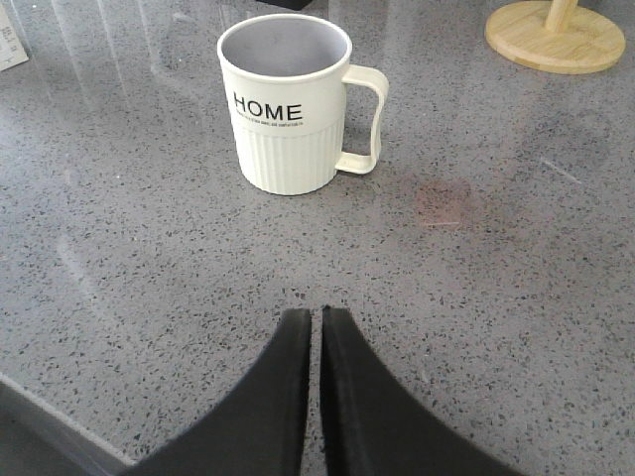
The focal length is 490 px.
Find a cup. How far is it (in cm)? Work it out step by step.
Location: (288, 98)
Edge pixels: (231, 115), (387, 83)
Apparent size = √((387 - 231)² + (115 - 83)²) = 159 px
True size ≈ 10.2 cm
Distance from the camera = focal length · true size / apparent size = 490 · 10.2 / 159 = 31.4 cm
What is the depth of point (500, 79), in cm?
45.4
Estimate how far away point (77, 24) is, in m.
0.497
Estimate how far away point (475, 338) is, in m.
0.274
